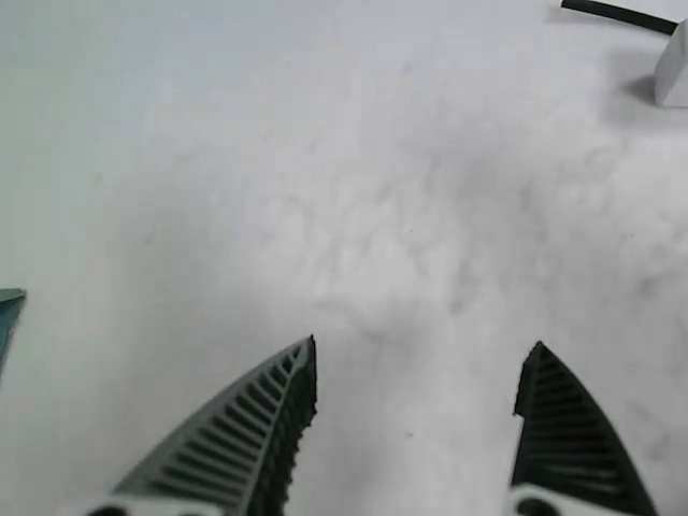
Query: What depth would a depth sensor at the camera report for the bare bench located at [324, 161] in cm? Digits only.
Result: 18
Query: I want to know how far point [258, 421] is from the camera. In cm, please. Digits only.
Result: 9
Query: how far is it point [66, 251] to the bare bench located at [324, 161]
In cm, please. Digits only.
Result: 10
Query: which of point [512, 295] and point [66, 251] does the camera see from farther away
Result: point [66, 251]
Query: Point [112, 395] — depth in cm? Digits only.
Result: 16
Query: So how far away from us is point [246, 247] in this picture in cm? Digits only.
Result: 17
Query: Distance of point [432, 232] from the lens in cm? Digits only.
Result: 17
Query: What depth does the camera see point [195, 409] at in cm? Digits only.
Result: 16
